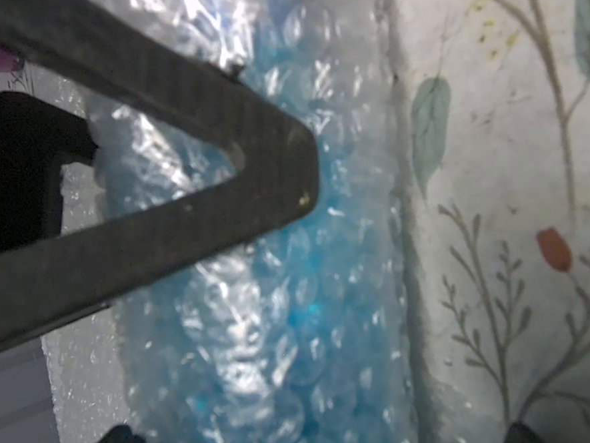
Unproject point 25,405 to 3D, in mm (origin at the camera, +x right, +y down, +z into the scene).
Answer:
(-307, 196, 544)

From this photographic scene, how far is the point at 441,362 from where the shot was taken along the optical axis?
109 millimetres

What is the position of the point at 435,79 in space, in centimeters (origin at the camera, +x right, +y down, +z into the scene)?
(3.1, -3.0, 9.7)

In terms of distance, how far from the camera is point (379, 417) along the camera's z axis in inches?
3.97

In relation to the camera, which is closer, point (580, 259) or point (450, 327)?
point (580, 259)

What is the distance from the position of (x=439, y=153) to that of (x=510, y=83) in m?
0.020

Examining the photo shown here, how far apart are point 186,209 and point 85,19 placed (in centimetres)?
2.9

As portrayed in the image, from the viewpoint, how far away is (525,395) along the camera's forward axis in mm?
95

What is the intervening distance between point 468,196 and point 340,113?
1.28 inches

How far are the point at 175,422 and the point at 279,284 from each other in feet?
0.112

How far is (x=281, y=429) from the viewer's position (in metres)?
0.093

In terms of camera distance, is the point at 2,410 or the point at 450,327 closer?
the point at 450,327

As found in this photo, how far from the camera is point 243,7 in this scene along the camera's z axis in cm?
8.5

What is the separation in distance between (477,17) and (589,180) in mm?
37

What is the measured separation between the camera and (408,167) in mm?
106

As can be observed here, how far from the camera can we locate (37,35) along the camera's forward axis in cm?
6.1

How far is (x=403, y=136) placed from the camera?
0.347 feet

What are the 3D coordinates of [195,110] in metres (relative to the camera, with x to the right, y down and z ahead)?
(-0.016, -0.017, 0.071)

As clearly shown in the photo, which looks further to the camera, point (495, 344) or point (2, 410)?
point (2, 410)

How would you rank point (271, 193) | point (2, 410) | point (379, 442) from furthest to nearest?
1. point (2, 410)
2. point (379, 442)
3. point (271, 193)

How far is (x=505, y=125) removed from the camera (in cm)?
8.7

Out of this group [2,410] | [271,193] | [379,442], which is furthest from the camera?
[2,410]
